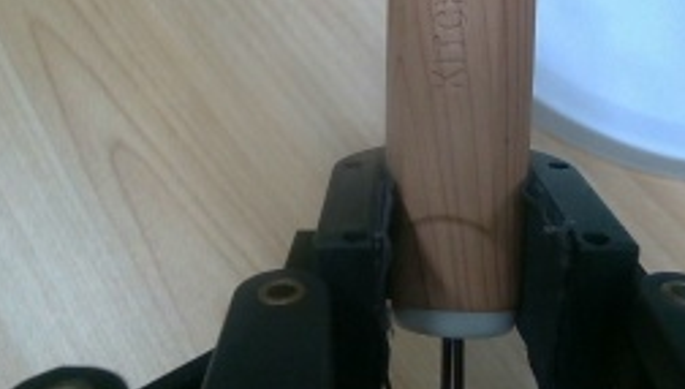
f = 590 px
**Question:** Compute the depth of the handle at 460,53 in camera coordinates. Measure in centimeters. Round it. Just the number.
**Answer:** 9

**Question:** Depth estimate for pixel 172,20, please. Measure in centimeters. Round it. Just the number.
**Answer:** 19

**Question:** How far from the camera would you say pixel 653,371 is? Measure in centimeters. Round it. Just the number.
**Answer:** 6

